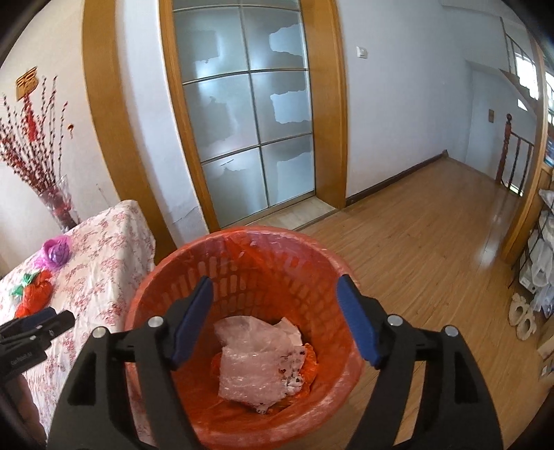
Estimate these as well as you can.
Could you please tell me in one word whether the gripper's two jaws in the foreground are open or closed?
Open
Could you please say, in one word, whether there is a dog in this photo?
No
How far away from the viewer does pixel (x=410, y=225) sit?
137.9 centimeters
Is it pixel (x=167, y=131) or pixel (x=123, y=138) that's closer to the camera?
Pixel (x=123, y=138)
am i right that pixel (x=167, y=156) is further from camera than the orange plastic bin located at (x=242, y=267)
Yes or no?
Yes
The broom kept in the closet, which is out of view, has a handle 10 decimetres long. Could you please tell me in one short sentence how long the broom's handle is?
The broom's handle is 10 decimetres long.
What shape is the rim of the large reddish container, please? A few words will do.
Round, like a circle
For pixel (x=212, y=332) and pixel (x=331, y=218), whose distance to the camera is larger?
Pixel (x=331, y=218)
